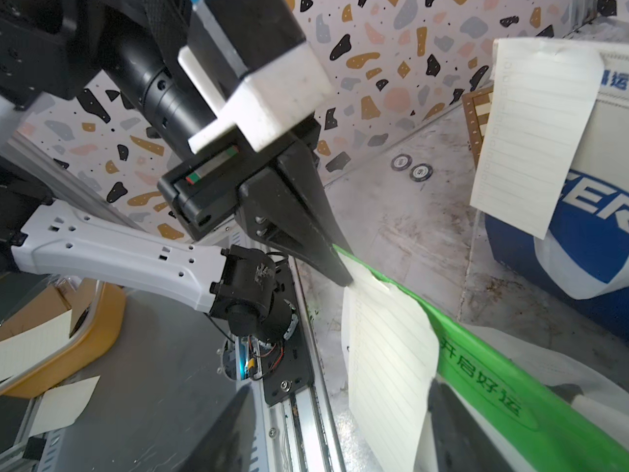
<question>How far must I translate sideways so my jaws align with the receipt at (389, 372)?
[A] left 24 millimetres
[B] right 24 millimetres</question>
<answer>B</answer>
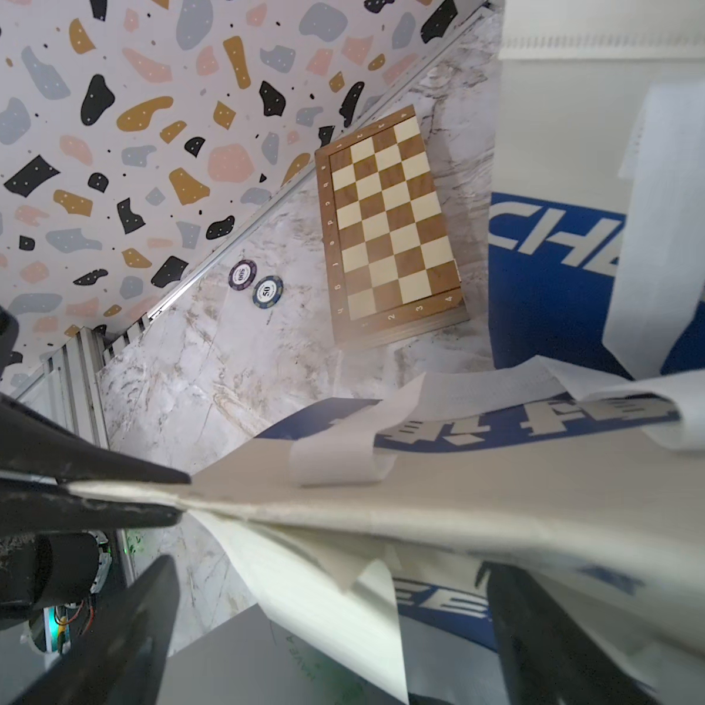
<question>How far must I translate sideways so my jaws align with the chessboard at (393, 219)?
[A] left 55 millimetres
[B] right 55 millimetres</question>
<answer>B</answer>
